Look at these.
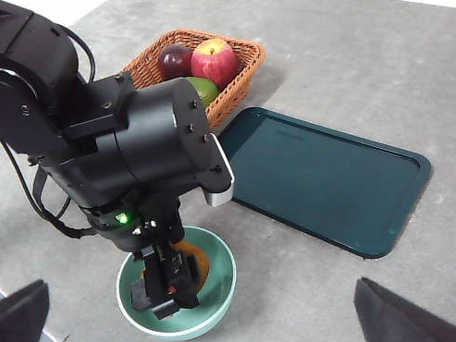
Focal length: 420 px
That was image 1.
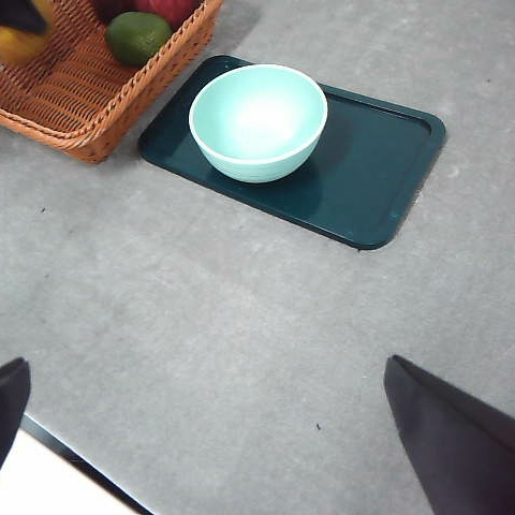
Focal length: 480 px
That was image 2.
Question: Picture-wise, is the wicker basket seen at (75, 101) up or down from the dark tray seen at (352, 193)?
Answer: up

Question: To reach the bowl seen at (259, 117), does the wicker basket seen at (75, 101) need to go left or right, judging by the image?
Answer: right

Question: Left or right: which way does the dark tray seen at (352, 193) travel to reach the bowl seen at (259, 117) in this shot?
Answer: left

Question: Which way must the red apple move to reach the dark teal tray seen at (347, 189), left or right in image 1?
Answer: right

